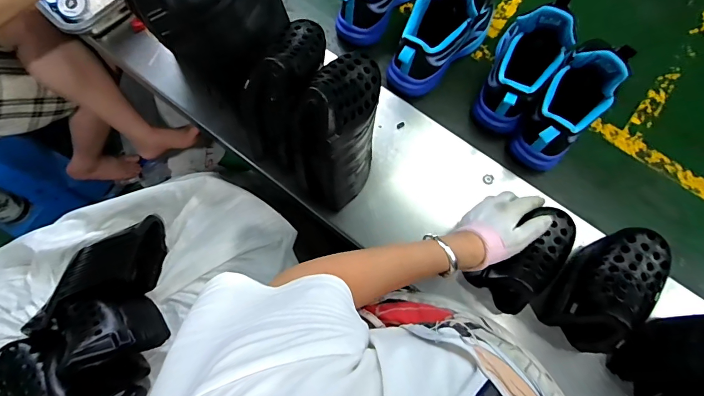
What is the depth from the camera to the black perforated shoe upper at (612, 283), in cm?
49.1
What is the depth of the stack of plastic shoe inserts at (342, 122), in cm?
49.7
